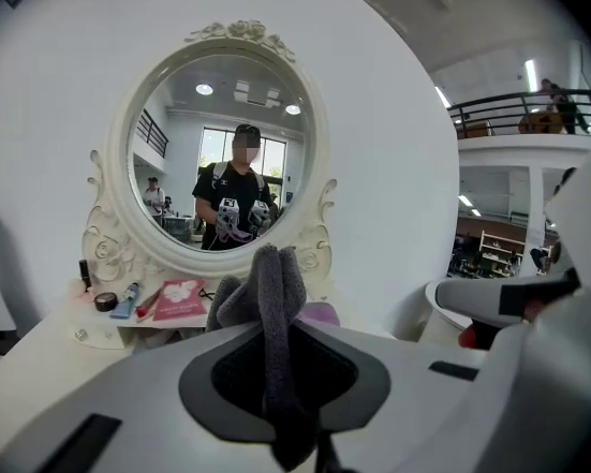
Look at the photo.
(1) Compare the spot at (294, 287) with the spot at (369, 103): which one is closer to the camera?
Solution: The spot at (294, 287) and the spot at (369, 103) differ in depth, and the closer of them is the spot at (294, 287).
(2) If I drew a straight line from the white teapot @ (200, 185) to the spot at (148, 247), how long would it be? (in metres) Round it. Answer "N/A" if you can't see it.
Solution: N/A
